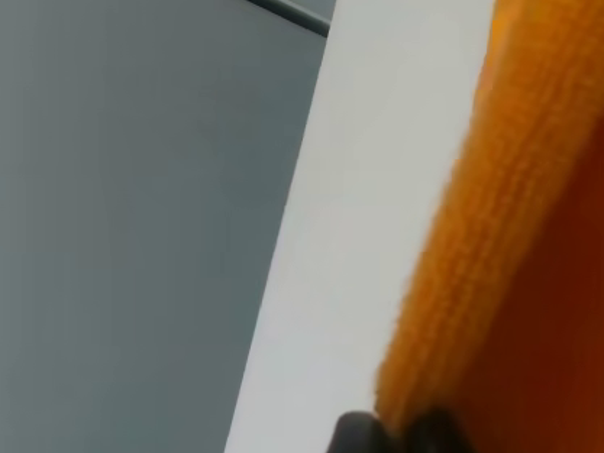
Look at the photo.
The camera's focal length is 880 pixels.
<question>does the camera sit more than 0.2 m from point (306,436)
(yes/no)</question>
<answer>yes</answer>
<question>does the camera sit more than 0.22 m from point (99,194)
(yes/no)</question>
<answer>yes</answer>
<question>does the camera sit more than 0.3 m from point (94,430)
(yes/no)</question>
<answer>yes</answer>
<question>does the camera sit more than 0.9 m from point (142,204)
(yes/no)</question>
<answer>no</answer>
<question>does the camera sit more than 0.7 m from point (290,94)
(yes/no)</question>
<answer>no</answer>
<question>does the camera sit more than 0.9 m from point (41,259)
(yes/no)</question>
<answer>no</answer>
